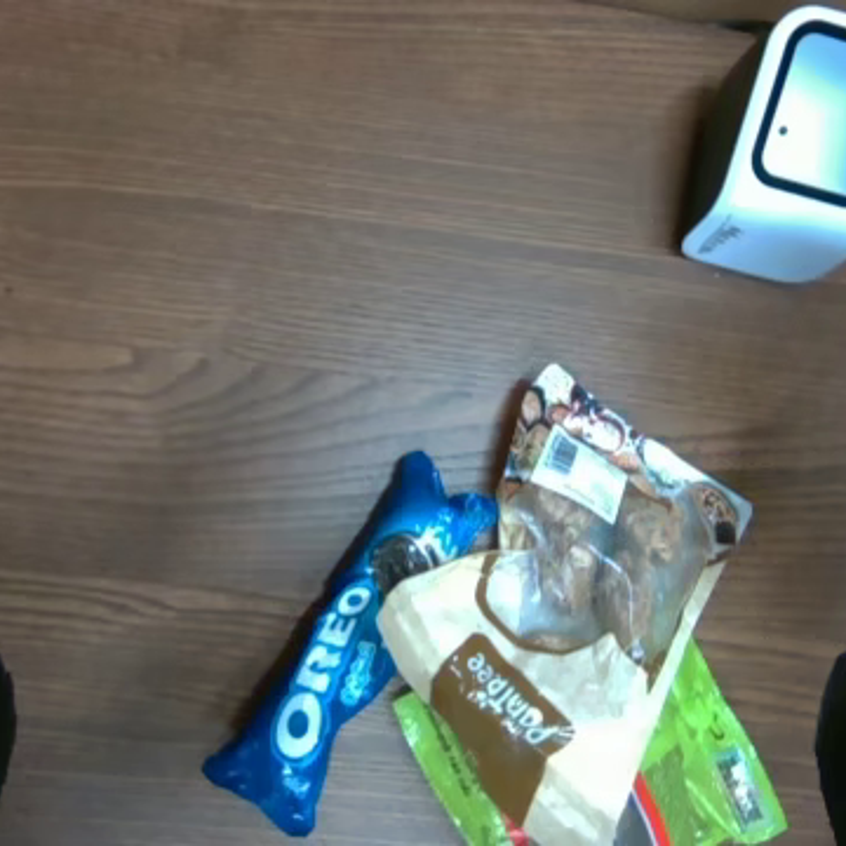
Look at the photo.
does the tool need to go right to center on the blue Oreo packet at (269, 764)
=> no
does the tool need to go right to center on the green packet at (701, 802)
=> yes
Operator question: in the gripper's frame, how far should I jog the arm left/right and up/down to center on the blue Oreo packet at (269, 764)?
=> 6 centimetres left, 23 centimetres down
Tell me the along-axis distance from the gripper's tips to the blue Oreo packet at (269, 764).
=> 18 centimetres
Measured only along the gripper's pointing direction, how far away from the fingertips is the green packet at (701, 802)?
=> 20 centimetres
